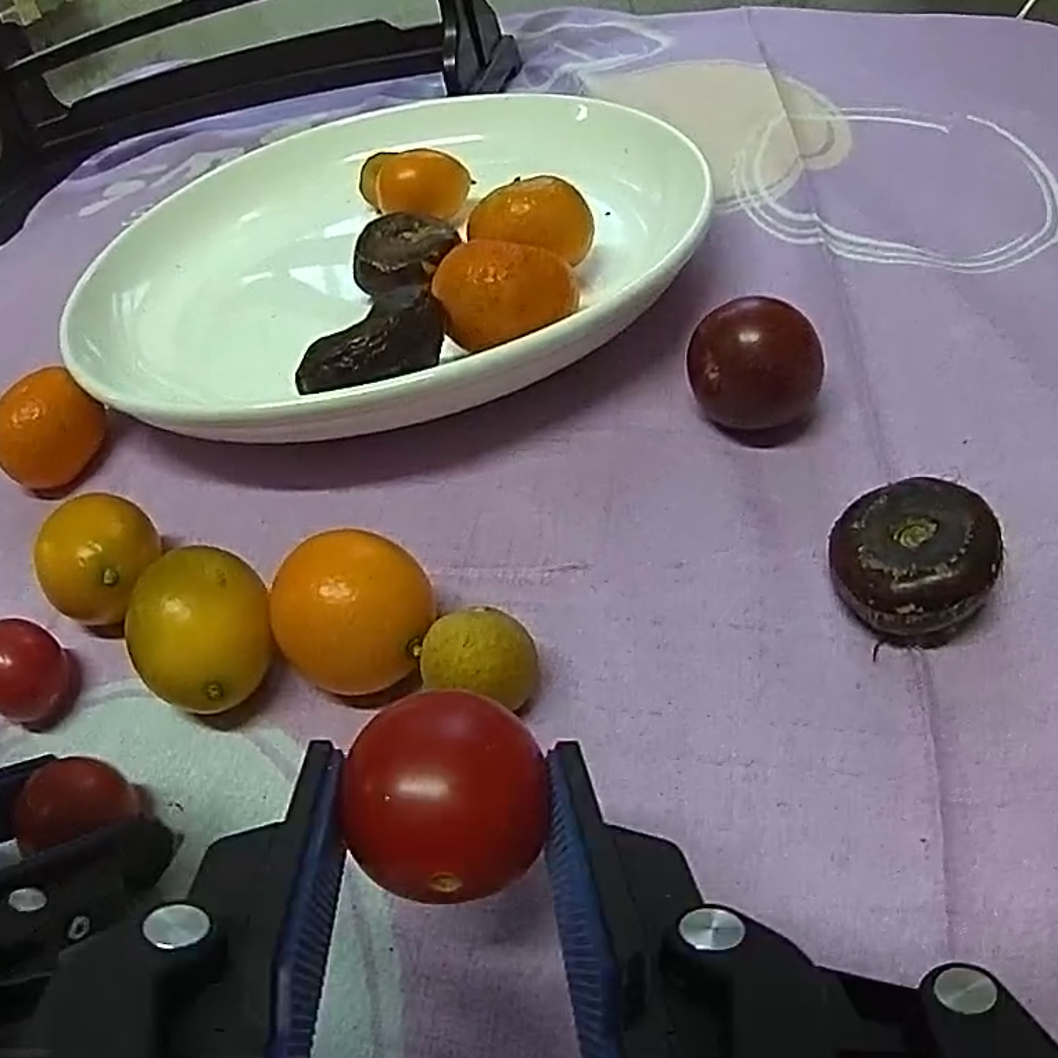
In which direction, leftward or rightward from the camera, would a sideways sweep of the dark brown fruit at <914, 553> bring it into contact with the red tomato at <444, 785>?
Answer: leftward
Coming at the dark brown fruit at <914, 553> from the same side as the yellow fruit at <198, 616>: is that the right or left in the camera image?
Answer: left
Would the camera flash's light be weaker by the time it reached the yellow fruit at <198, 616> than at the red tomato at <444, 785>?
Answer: yes
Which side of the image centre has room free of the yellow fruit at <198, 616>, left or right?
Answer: right
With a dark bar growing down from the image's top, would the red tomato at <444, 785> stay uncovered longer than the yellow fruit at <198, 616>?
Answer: yes
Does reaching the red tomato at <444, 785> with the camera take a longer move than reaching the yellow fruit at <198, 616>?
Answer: no
